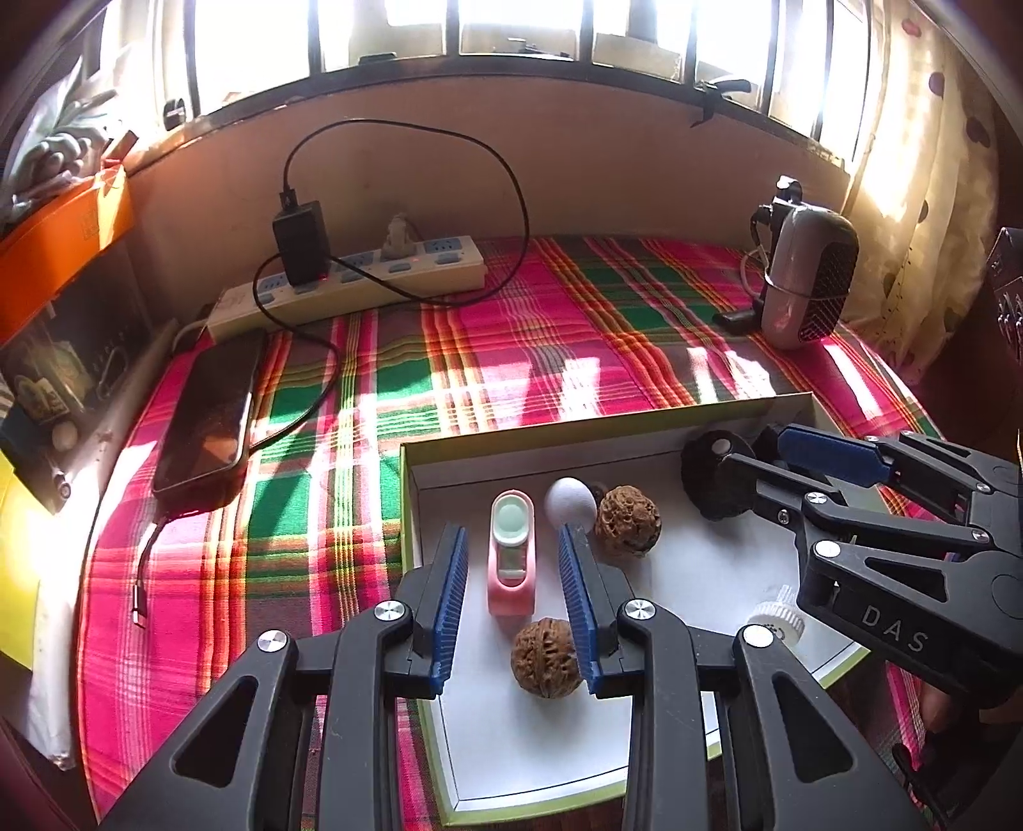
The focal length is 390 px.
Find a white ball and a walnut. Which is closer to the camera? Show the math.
White ball: at (570, 503), depth ≈ 15.9 cm
Walnut: at (545, 667), depth ≈ 11.5 cm
Depths: 11.5 < 15.9
Closer: walnut
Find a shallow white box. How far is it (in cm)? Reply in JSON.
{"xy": [509, 754], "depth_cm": 11.0}
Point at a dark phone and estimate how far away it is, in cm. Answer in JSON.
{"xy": [204, 454], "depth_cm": 18.2}
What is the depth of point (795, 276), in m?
0.232
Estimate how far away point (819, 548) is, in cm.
7.4
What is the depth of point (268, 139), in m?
0.254
